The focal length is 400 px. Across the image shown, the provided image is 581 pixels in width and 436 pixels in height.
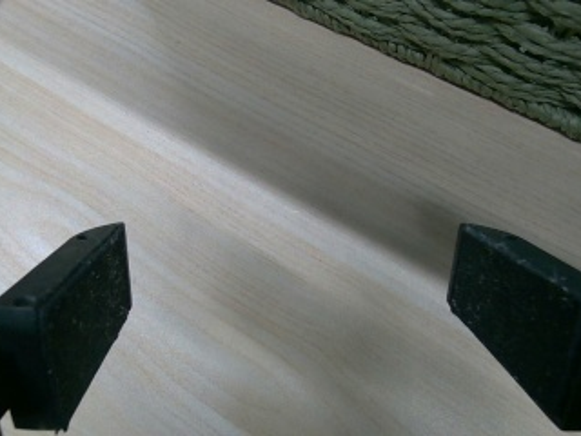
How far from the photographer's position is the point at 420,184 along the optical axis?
0.440ft

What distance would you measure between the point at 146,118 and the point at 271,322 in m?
0.085

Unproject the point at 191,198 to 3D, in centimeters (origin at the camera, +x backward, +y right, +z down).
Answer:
(-13.5, -3.5, -0.7)

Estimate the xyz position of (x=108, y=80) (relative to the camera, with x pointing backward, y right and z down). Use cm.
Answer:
(-14.3, -6.9, -5.2)

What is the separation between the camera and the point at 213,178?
13.6cm

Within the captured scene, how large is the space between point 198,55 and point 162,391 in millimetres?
119

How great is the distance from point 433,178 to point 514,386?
6.7 cm

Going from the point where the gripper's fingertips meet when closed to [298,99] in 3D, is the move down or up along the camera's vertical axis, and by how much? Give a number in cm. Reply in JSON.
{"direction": "up", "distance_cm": 5.0}

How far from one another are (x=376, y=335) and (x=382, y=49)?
0.096 meters

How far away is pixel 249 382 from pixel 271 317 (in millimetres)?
22

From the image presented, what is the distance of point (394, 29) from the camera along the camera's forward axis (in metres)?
0.127

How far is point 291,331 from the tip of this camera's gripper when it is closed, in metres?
0.031

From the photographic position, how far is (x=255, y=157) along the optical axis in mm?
137

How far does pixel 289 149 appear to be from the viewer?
13.7 centimetres

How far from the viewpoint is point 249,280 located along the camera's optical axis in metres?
0.130

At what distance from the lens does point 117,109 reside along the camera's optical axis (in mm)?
141

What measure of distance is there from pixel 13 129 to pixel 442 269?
16.2 centimetres

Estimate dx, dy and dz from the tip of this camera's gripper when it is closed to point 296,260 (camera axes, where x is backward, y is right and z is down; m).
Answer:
(-0.018, 0.003, 0.006)

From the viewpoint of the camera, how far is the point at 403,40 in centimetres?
13.0

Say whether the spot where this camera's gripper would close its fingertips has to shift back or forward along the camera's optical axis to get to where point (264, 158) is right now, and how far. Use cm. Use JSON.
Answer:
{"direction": "forward", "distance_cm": 2.4}

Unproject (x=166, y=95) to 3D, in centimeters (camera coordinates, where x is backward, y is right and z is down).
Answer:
(-14.1, -4.6, -4.5)

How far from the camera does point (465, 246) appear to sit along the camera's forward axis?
0.310ft
